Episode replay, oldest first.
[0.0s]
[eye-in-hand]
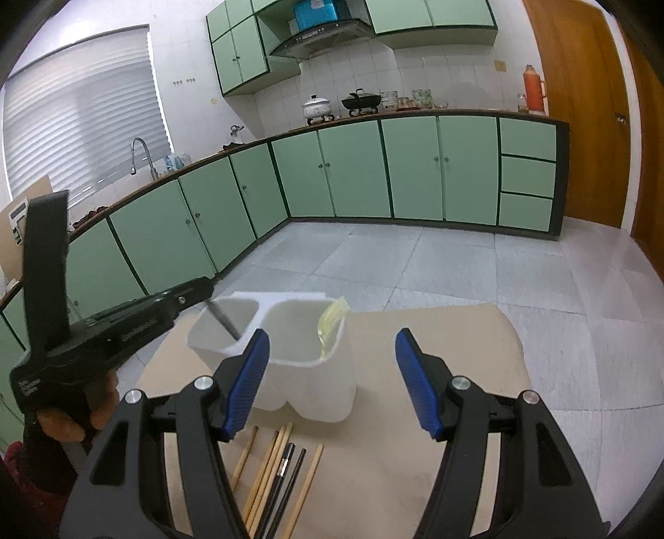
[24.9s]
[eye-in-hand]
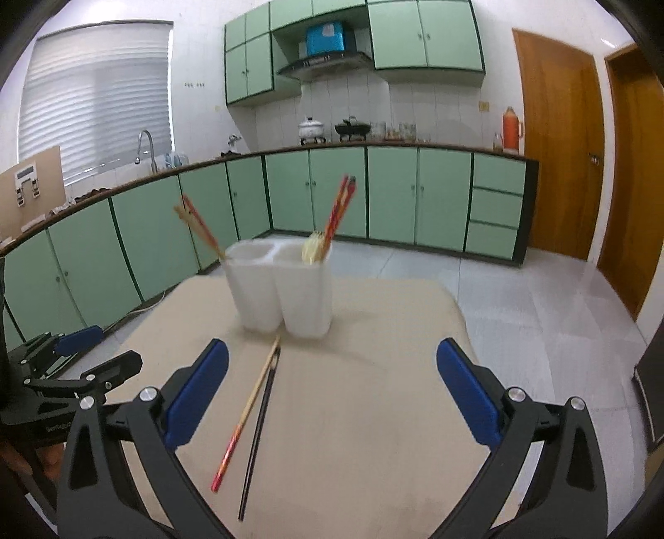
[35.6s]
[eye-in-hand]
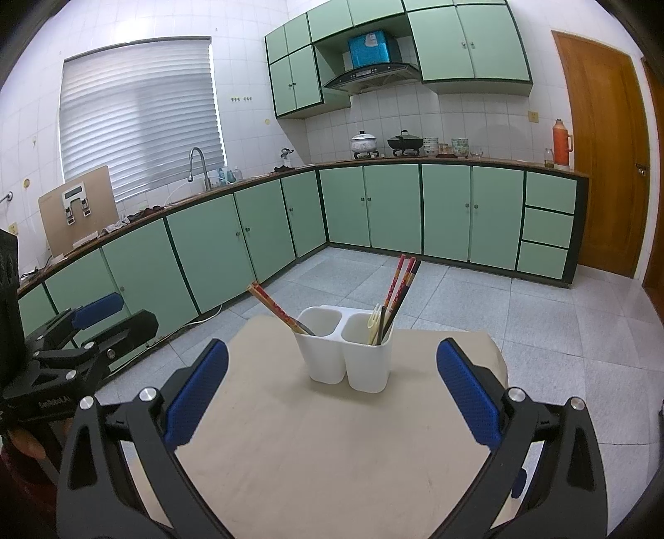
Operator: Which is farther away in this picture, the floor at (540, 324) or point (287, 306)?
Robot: Point (287, 306).
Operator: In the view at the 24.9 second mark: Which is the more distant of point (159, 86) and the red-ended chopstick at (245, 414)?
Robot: Point (159, 86).
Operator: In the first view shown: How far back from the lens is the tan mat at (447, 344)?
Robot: Around 285 mm.
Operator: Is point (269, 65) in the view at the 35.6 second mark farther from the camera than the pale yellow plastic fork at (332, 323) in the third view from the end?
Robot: Yes.
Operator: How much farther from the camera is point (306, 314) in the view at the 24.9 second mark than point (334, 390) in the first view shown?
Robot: 137 mm.
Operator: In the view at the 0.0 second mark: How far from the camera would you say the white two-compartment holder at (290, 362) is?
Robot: Around 167 mm.
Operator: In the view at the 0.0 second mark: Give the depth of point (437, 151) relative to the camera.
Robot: Around 1296 mm.
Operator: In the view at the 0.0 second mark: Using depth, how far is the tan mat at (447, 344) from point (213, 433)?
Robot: Around 292 mm.
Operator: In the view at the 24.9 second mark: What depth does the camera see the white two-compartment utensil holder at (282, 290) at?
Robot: Around 321 mm.
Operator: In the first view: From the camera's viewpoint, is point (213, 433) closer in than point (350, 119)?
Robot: Yes.
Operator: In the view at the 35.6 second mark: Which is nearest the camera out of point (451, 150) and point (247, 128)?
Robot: Point (451, 150).
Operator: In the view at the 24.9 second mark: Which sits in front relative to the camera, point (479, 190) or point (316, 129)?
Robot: Point (479, 190).
